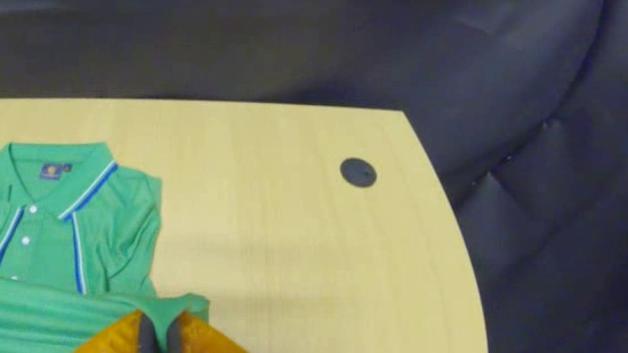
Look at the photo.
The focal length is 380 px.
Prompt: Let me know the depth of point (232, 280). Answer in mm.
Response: 363

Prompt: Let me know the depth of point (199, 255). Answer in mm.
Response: 369

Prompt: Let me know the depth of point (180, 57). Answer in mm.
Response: 455

